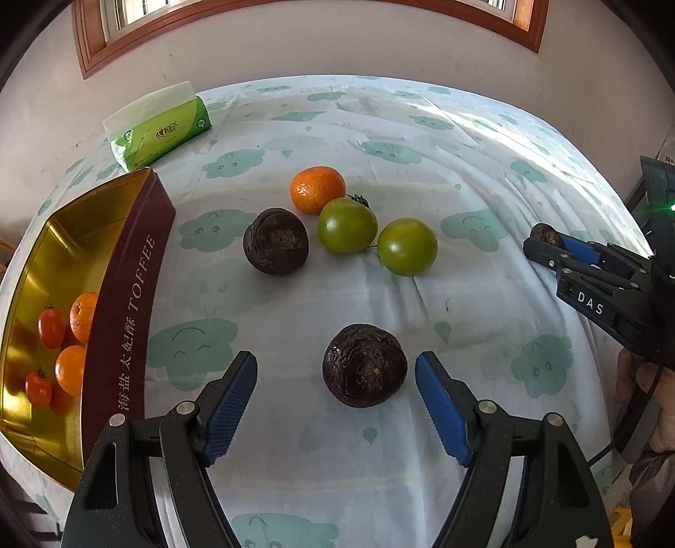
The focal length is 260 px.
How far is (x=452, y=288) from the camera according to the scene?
0.160 meters

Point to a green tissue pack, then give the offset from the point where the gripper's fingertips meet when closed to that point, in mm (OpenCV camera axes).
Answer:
[160, 130], offset (-219, -230, 95)

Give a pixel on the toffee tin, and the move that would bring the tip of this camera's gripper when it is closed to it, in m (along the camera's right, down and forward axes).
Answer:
[127,295], offset (-0.126, -0.029, -0.011)

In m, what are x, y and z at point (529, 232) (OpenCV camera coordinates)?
(0.182, -0.051, 0.191)

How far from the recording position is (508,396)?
0.122 meters

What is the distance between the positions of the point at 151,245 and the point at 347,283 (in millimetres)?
145

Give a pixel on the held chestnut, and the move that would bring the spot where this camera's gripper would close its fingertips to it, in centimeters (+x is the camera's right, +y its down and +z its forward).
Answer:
(544, 234), offset (17.7, -7.9, 3.4)

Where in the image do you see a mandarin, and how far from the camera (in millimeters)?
(317, 189), 166 millimeters

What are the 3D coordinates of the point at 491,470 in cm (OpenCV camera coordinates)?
(3.9, 4.6, 4.4)

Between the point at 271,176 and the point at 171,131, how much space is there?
7.12 inches

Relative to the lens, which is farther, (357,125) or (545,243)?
(357,125)

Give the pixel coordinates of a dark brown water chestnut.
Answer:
(365, 365)

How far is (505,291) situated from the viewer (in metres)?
0.159

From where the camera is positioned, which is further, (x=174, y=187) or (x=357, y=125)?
(x=357, y=125)

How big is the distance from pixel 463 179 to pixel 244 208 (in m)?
0.209

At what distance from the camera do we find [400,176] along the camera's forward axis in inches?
8.64

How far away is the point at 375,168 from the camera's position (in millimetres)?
225

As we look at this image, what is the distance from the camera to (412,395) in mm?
125

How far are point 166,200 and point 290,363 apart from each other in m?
0.170

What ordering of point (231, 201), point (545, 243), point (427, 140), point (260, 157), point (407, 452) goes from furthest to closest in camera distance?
point (427, 140), point (260, 157), point (231, 201), point (545, 243), point (407, 452)

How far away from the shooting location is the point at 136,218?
133 millimetres

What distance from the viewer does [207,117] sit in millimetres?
272
